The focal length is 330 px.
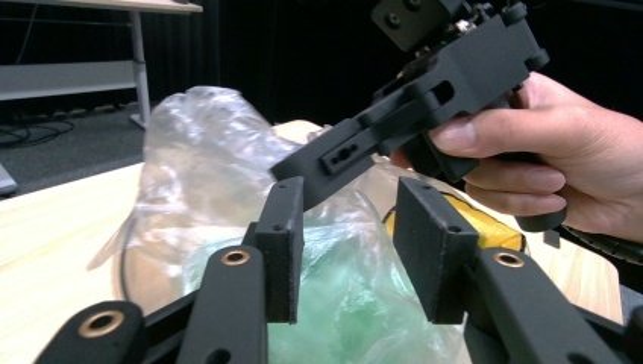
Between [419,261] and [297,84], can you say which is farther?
[297,84]

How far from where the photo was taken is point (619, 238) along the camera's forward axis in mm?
193

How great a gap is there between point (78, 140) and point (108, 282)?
1901mm

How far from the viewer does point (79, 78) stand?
170.1 cm

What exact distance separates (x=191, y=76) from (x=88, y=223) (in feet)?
8.090

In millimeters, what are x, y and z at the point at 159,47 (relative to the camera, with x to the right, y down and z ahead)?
(-1111, -929, 2267)

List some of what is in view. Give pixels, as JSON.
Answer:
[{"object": "green bag", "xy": [341, 304]}]

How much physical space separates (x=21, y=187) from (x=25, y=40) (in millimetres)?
841

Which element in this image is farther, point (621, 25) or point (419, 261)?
point (621, 25)

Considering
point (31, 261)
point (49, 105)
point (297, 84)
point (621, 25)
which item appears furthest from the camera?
point (49, 105)

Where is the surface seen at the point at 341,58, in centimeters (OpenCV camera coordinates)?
(8.4, -47.1, 125.4)

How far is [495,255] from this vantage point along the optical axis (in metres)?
0.070

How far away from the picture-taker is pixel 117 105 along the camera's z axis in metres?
2.233

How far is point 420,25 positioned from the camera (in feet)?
0.561

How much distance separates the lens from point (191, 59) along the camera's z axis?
247.9 centimetres

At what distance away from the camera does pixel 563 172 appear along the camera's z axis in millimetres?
173

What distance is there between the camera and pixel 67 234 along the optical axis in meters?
0.344

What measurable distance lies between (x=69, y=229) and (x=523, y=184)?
420 mm
